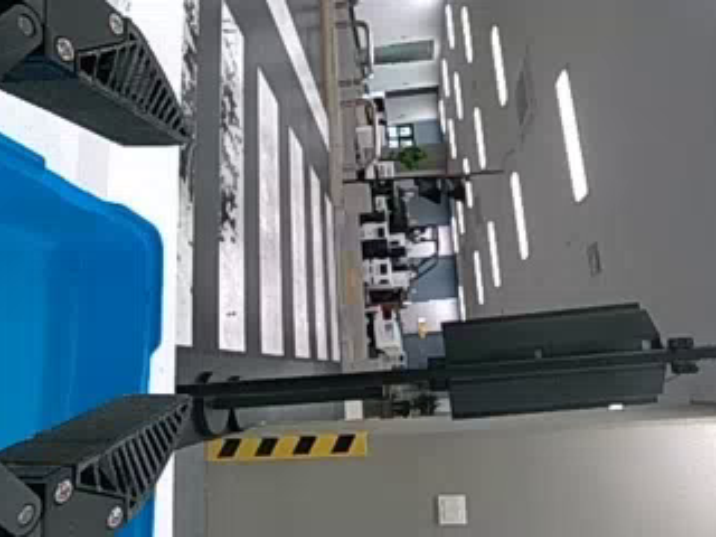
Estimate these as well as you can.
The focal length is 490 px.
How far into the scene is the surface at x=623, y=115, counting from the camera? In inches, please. 139.2 in.
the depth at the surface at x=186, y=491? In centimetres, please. I'd estimate 217.0 cm.
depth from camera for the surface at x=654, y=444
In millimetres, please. It's roughly 2153 mm from the lens.
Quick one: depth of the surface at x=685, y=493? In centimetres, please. Roughly 209.5 cm from the viewpoint.
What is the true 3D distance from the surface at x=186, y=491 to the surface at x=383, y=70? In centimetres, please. About 673.8 cm, straight-line.
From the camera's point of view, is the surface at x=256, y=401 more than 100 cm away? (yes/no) Yes.
